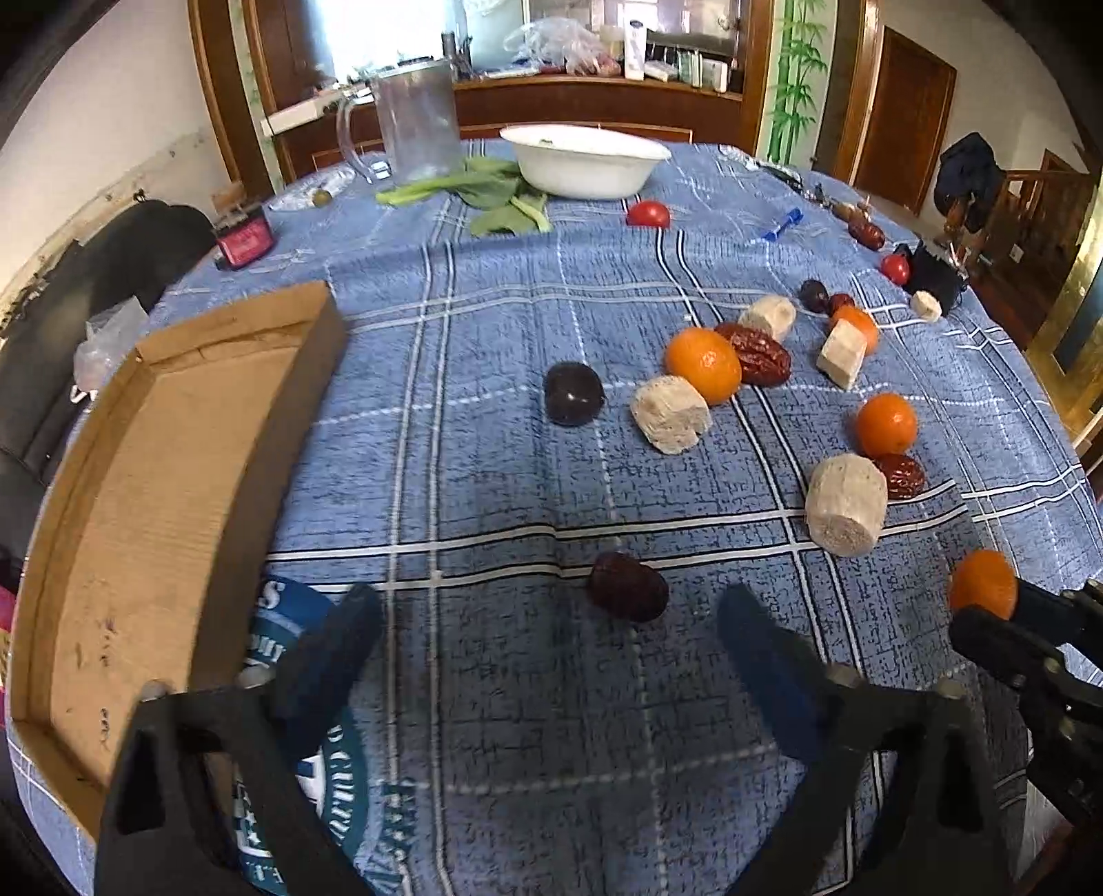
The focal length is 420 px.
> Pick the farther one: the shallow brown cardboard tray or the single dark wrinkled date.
the shallow brown cardboard tray
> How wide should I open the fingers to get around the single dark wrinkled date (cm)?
around 2.0 cm
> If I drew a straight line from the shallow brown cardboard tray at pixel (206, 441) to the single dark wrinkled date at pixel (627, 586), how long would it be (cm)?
around 22.8 cm
